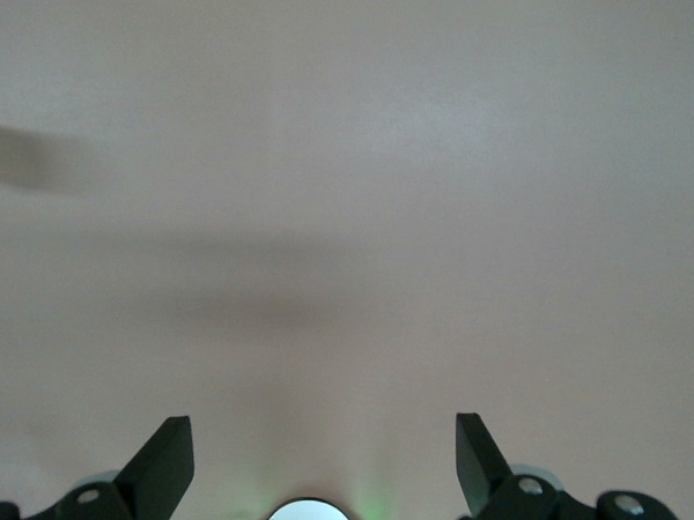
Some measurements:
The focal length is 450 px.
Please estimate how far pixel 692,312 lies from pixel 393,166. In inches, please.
Approximately 19.0 inches
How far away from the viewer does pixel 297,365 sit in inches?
Approximately 26.3 inches
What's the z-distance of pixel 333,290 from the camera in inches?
Approximately 25.3 inches
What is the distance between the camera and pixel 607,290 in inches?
Approximately 24.9 inches
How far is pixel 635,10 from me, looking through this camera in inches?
Approximately 22.0 inches
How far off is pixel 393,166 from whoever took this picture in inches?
Approximately 23.9 inches
